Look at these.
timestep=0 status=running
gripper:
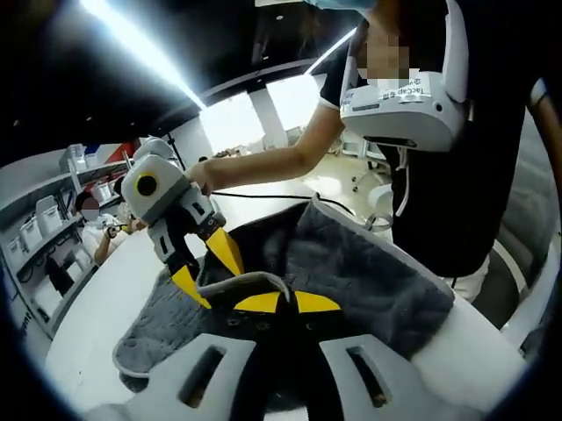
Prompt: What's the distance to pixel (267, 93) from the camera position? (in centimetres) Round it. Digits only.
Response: 525

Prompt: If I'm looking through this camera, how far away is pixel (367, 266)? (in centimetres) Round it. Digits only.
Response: 14

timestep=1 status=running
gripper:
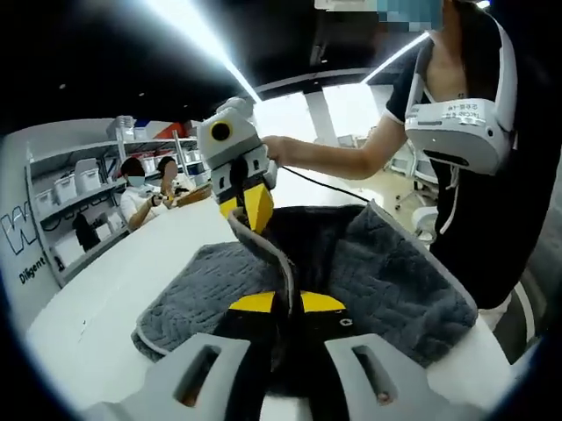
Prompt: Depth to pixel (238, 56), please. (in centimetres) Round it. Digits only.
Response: 273

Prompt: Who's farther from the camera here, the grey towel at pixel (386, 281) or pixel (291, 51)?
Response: pixel (291, 51)

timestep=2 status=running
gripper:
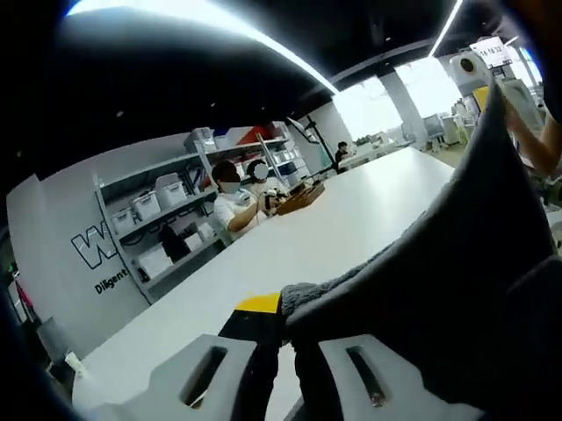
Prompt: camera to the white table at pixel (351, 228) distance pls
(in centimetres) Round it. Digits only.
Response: 51

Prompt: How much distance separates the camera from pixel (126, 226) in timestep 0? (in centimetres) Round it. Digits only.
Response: 108

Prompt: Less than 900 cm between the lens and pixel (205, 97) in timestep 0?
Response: yes

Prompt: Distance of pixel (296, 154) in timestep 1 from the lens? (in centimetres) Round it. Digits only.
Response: 33

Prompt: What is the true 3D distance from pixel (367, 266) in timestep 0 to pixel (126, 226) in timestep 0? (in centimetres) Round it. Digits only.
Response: 162

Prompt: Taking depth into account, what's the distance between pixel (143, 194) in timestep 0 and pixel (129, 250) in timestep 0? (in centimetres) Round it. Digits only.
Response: 80

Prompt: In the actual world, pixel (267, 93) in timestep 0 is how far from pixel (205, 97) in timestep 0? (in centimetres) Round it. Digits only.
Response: 200

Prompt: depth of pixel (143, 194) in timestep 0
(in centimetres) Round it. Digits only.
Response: 16

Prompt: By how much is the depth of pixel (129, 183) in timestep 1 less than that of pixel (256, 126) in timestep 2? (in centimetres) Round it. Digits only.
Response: 370

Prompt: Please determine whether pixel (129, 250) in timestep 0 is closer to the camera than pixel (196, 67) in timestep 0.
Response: yes

